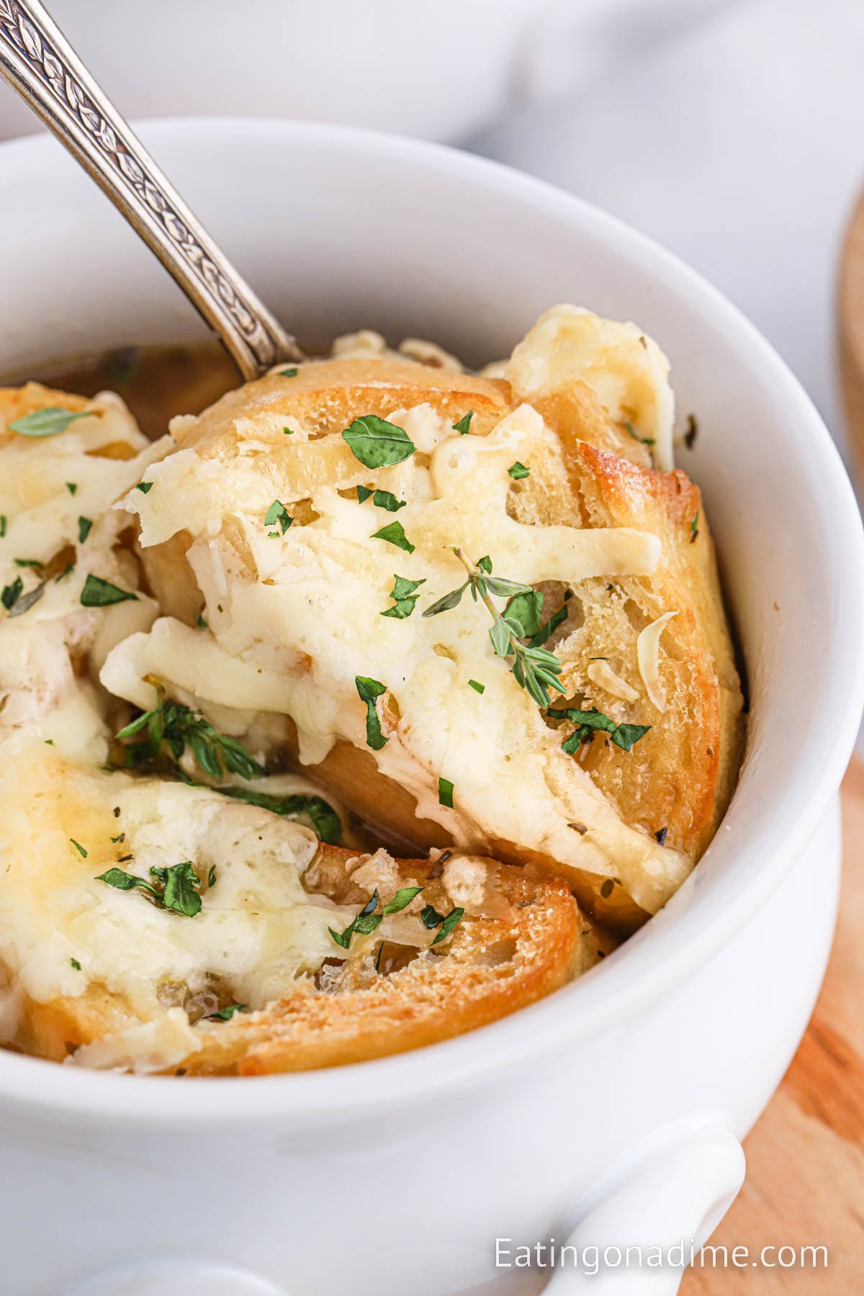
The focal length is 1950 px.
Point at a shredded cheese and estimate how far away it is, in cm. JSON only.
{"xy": [651, 659], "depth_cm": 22.7}
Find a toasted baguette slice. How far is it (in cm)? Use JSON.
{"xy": [355, 991], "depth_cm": 21.2}
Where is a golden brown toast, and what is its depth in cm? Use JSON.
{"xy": [586, 639], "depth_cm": 23.0}
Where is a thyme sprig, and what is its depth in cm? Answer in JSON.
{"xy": [507, 628], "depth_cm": 22.0}
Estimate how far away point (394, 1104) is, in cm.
19.1
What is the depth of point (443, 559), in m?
0.224
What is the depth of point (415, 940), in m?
0.217
